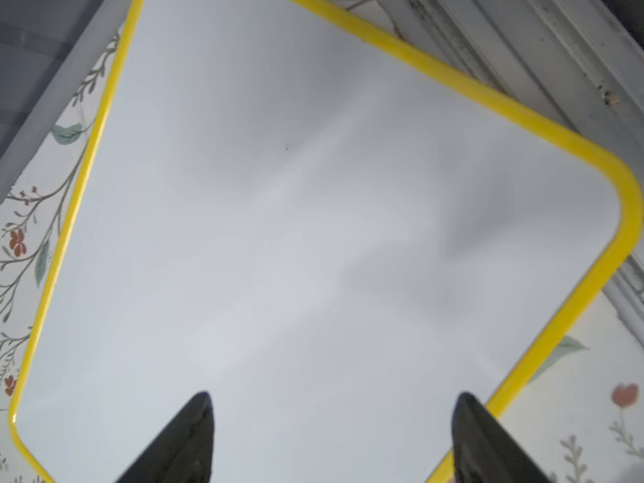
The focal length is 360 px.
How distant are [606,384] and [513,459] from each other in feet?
0.232

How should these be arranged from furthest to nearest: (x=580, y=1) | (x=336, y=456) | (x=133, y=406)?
(x=133, y=406), (x=336, y=456), (x=580, y=1)

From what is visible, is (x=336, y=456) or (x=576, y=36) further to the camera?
(x=336, y=456)

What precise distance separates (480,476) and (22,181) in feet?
0.846

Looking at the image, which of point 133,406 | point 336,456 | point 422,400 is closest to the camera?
point 422,400

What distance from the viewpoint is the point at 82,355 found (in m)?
0.211

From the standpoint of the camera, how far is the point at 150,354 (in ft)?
0.622

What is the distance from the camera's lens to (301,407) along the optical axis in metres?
0.160

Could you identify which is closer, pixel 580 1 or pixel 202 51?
pixel 580 1

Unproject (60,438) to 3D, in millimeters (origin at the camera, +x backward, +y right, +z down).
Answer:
(-232, -157, 110)

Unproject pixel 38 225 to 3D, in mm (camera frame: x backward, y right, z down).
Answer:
(-212, -162, -9)

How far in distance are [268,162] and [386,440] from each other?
0.114 m

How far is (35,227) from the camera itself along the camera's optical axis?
8.38 inches

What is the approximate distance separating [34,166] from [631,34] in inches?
10.92

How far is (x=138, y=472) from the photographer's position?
0.240 feet

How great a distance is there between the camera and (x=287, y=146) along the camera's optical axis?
0.141 metres

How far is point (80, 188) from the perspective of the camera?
0.192 m

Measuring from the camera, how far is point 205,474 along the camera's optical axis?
94mm

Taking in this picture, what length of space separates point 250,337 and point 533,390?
11.2 cm

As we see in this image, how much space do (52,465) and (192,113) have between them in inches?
8.99

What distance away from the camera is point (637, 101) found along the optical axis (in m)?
0.101

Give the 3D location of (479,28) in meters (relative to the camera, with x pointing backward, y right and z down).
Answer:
(-0.111, 0.052, -0.066)

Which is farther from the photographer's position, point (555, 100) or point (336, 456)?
point (336, 456)
